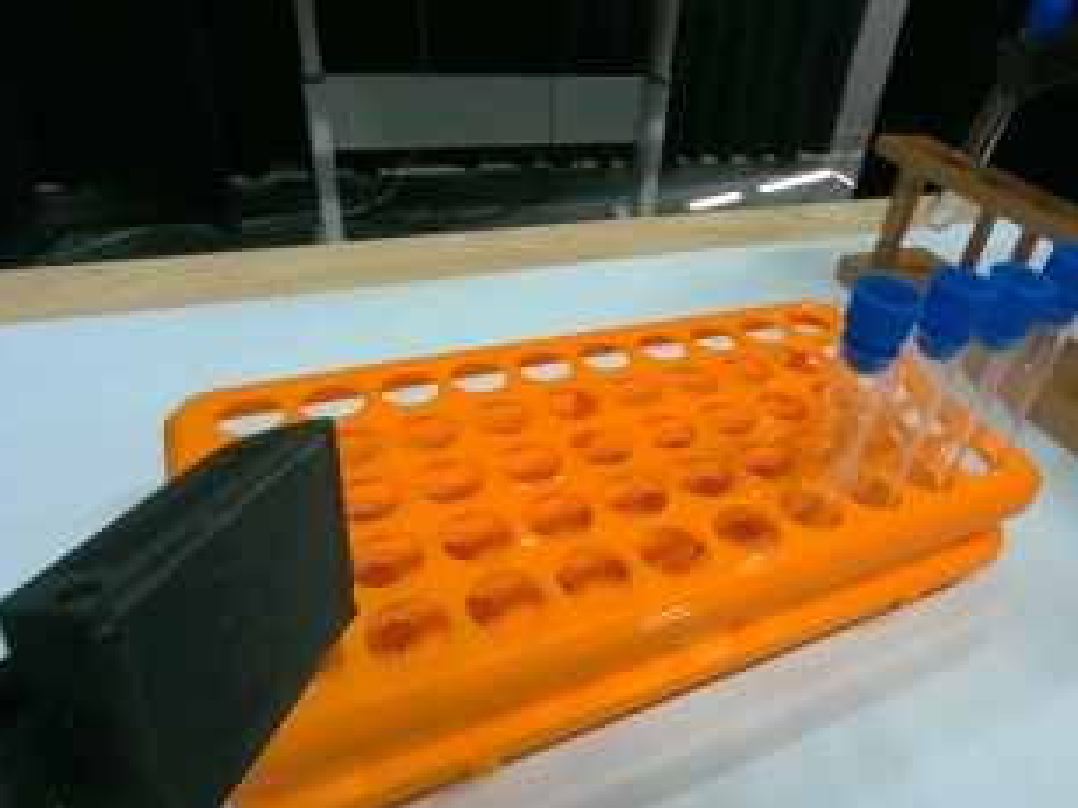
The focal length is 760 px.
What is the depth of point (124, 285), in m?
0.391
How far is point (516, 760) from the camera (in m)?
0.196
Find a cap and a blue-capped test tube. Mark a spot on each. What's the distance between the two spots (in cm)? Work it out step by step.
Cap: at (887, 302), depth: about 17.7 cm
Blue-capped test tube: at (960, 295), depth: about 17.9 cm
Difference across the image: about 1.8 cm
Depth difference = 17.9 - 17.7 = 0.2 cm
Distance = sqrt(difference across the image^2 + depth difference^2) = sqrt(1.8^2 + 0.2^2) = 1.8 cm
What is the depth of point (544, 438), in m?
0.225
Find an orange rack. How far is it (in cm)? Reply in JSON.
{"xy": [589, 568], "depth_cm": 19.4}
